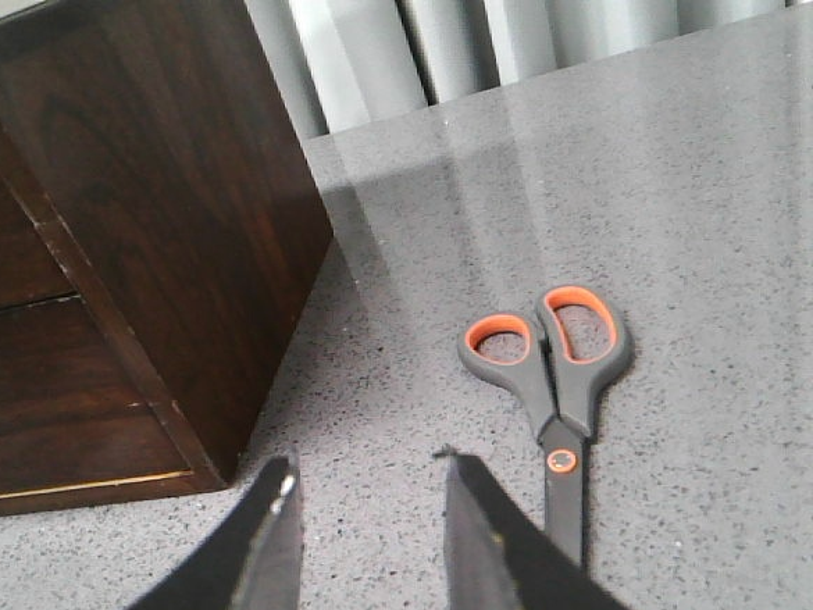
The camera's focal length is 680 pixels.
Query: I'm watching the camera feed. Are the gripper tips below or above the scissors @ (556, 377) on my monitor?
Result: below
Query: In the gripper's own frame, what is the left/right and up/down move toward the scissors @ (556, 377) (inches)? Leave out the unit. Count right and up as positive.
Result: 3.2, -2.3
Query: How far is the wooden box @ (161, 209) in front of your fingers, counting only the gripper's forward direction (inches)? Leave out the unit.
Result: 7.8
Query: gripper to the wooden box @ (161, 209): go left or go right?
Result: left
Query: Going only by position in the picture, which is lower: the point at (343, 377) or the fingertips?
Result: the fingertips
